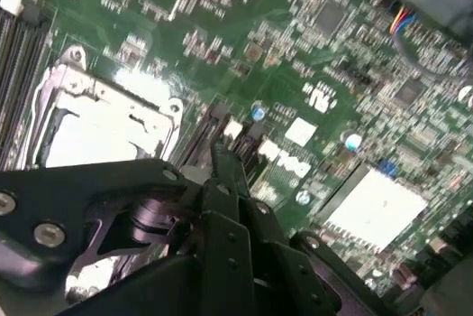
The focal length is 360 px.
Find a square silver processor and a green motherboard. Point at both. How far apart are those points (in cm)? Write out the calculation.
Square silver processor: pixel (372, 209), depth ~ 20.6 cm
Green motherboard: pixel (370, 159), depth ~ 20.3 cm
Offset across the image ~ 2.9 cm
Depth offset = 20.6 - 20.3 = 0.3 cm
Distance = sqrt(offset across the image**2 + depth offset**2) = sqrt(2.9**2 + 0.3**2) = 2.9 cm
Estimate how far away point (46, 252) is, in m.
0.068
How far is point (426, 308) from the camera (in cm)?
21.1
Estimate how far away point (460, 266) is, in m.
0.202
